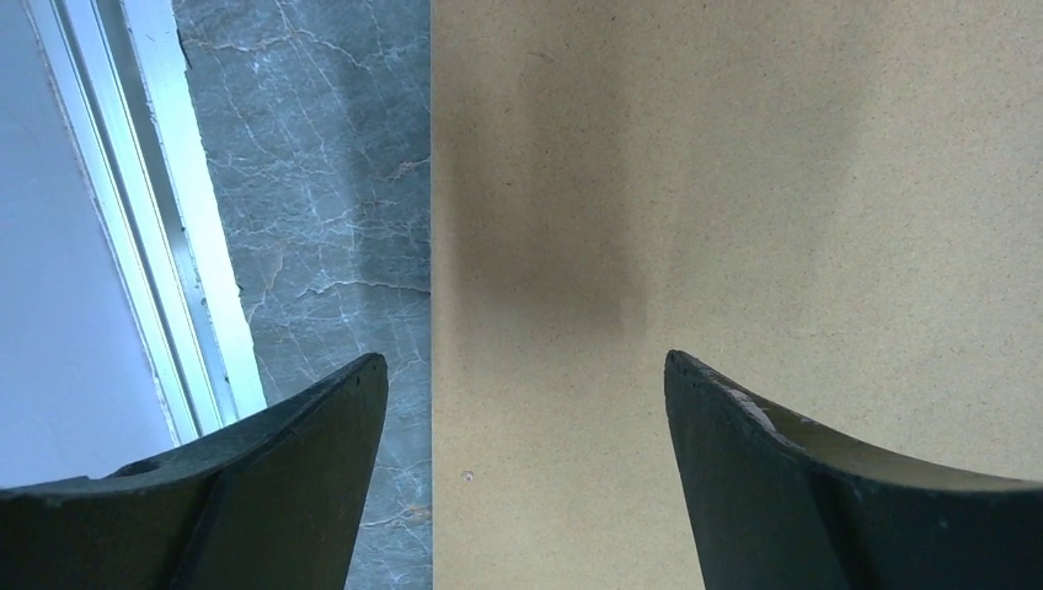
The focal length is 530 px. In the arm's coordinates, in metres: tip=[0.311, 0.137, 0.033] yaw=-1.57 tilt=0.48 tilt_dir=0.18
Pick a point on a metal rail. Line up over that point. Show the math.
Metal rail: at (148, 246)
Spot straight below the gripper: (530, 326)
Error right in the picture: about -0.147 m
Error up in the picture: about 0.016 m
Picture right, in the arm's axes = (cos(yaw), sin(yaw)) = (cos(-1.57), sin(-1.57)) = (0.001, -1.000)
Picture up, in the arm's axes = (-sin(yaw), cos(yaw)) = (1.000, 0.001)
Move = error right * picture right + error up * picture up = -0.147 * (0.001, -1.000) + 0.016 * (1.000, 0.001) = (0.016, 0.147) m
Goal = tip + move = (0.311, 0.137) + (0.016, 0.147) = (0.327, 0.284) m
Distance to move = sqrt(0.016^2 + 0.147^2) = 0.148 m
Lined up before the move (within 0.02 m)? 0.148 >= 0.02, so no
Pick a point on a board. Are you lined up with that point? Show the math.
Board: at (738, 184)
Spot straight below the gripper: (530, 326)
Error right in the picture: about 0.058 m
Error up in the picture: about 0.046 m
Picture right, in the arm's axes = (cos(yaw), sin(yaw)) = (cos(-1.57), sin(-1.57)) = (0.001, -1.000)
Picture up, in the arm's axes = (-sin(yaw), cos(yaw)) = (1.000, 0.001)
Move = error right * picture right + error up * picture up = 0.058 * (0.001, -1.000) + 0.046 * (1.000, 0.001) = (0.046, -0.058) m
Goal = tip + move = (0.311, 0.137) + (0.046, -0.058) = (0.357, 0.079) m
Distance to move = sqrt(0.046^2 + (-0.058)^2) = 0.074 m
Lined up (within 0.02 m)? 0.074 >= 0.02, so no
